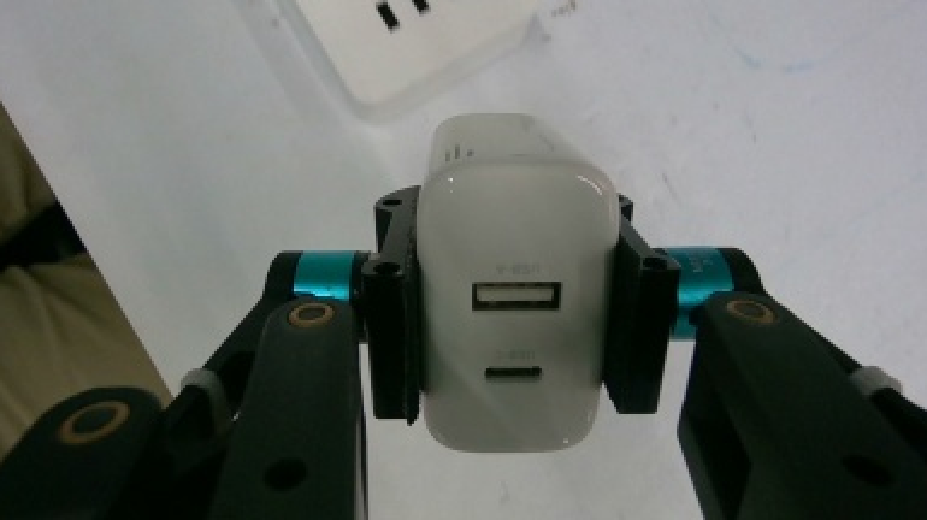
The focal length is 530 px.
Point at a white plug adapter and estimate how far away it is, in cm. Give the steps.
Position in the image: (516, 213)
Endpoints: (422, 284), (607, 284)
Size in the image = 607 - 422 = 185 px
True size ≈ 3.1 cm
Distance from the camera = focal length · true size / size in the image = 530 · 3.1 / 185 = 8.9 cm
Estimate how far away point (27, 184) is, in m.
0.373
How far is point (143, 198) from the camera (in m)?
0.229
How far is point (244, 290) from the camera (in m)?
0.228
